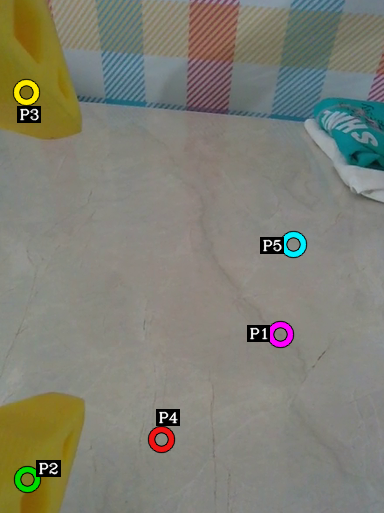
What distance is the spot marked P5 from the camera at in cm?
30.9cm
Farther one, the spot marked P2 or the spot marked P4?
the spot marked P4
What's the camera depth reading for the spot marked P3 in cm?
7.2cm
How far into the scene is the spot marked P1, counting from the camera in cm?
22.5cm
